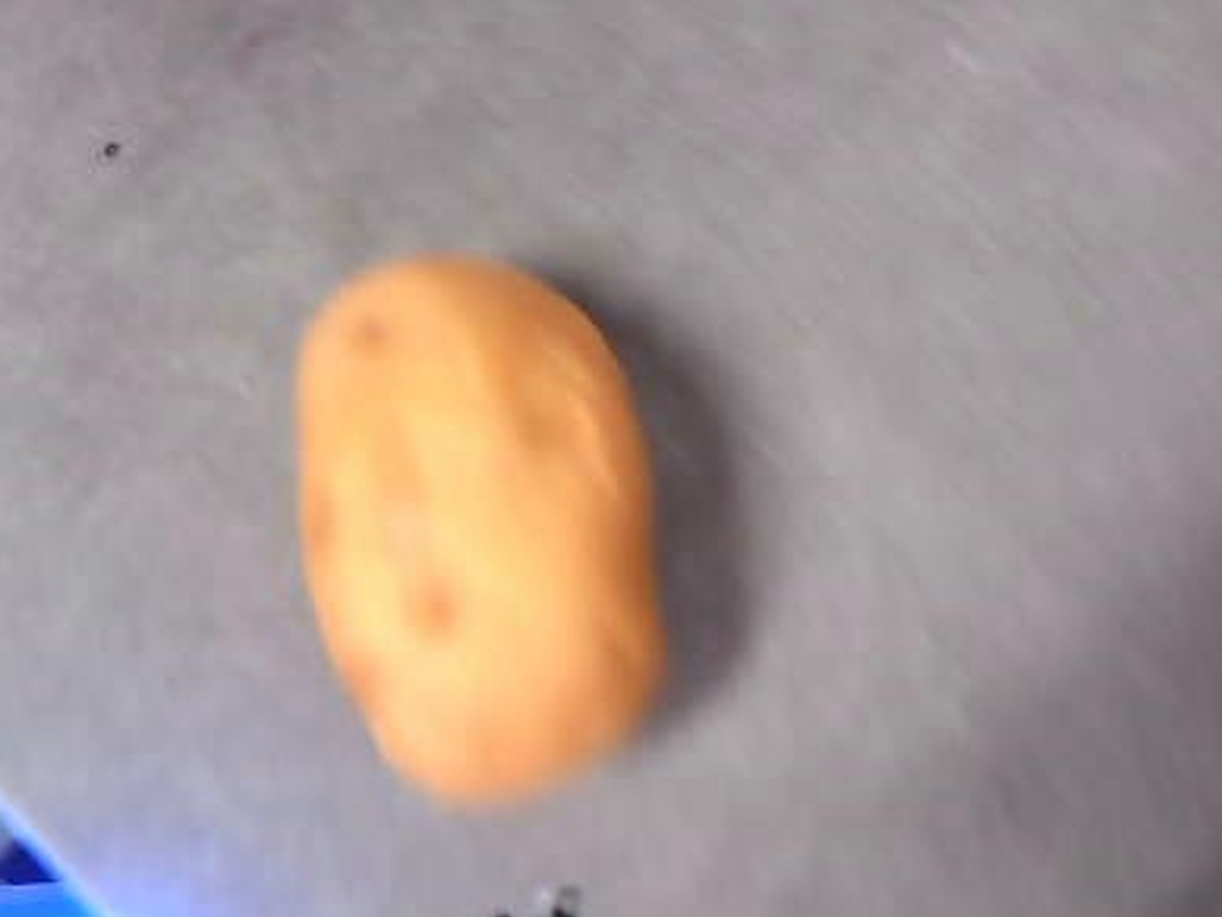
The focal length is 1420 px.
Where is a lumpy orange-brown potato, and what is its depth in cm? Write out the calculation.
Position in the image: (477, 518)
Opposite edges: (457, 257), (499, 797)
Span in pixels = sqrt((499 - 457)**2 + (797 - 257)**2) = 542 px
Physical span ~ 9.1 cm
Distance = focal length * physical span / span in pixels = 1420 * 9.1 / 542 = 23.8 cm
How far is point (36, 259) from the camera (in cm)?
29.0
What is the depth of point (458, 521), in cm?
22.5
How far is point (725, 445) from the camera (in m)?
0.267
